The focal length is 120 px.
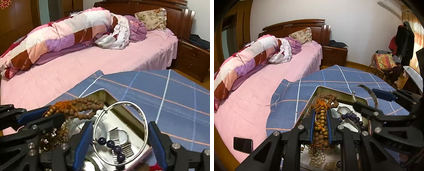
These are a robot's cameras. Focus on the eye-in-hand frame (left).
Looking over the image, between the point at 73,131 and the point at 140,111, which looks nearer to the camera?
the point at 140,111

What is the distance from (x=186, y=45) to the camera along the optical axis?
1183 millimetres

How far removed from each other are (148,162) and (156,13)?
1738 mm

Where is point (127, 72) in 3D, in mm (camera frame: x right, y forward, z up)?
(68, 349, 41)

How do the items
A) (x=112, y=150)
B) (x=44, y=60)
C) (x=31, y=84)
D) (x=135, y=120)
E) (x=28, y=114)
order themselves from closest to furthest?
(x=28, y=114) < (x=112, y=150) < (x=135, y=120) < (x=31, y=84) < (x=44, y=60)

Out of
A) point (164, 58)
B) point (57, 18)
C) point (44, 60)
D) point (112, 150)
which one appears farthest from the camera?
point (57, 18)

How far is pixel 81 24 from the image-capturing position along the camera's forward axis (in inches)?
31.24

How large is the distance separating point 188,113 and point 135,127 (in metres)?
0.143

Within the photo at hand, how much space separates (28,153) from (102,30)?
1000mm

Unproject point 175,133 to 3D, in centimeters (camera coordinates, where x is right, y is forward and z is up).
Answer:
(13.9, 18.5, -9.5)

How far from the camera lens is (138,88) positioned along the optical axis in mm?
287

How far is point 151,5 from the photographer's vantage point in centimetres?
137.3

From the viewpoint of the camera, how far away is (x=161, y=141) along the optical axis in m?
0.075

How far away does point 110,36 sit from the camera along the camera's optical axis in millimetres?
887

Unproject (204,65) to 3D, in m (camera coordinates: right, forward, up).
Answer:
(1.267, 1.081, 0.295)

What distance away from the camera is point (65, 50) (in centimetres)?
85.4

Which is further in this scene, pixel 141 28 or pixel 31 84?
pixel 141 28

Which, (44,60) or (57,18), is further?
(57,18)

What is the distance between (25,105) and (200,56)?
5.841ft

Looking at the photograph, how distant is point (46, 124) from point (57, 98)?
0.176 m

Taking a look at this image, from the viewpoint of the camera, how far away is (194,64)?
1189mm

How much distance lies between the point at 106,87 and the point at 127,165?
0.194m

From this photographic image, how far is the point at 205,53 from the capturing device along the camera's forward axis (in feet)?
3.277
